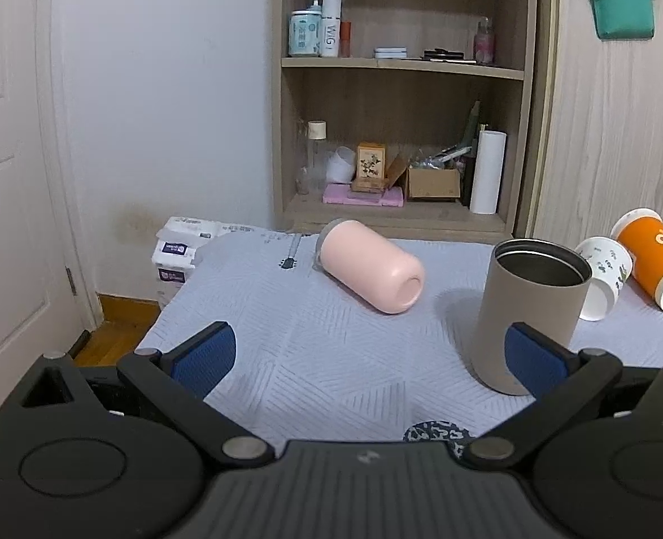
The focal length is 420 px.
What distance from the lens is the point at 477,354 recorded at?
305 mm

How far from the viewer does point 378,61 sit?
2.260ft

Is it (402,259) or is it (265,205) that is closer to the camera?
(402,259)

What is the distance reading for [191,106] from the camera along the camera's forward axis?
3.665 feet

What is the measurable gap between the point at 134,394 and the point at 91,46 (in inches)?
54.86

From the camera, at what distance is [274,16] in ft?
2.208

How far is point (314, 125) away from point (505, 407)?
0.757 m

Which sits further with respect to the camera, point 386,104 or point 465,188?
point 386,104

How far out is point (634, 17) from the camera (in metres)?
0.490

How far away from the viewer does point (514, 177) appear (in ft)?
2.519

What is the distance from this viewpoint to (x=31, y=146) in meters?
1.034

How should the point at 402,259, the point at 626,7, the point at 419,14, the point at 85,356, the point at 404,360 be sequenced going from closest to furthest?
the point at 404,360
the point at 402,259
the point at 626,7
the point at 419,14
the point at 85,356

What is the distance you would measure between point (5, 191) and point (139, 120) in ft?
1.598

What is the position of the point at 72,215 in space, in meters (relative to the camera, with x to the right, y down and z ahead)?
(-0.924, -0.166, 1.283)

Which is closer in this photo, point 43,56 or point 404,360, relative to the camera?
point 404,360

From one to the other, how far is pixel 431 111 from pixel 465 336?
2.507 feet

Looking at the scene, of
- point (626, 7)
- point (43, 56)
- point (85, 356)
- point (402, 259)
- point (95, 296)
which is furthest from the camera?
point (95, 296)

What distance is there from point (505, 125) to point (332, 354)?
0.682m

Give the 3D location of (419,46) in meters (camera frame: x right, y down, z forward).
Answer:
(0.206, -0.537, 0.899)

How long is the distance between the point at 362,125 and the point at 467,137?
263 mm

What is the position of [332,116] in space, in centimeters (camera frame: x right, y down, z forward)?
(0.0, -37.8, 99.5)

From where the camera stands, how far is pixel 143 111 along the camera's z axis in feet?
3.716

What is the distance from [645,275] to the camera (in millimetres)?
393
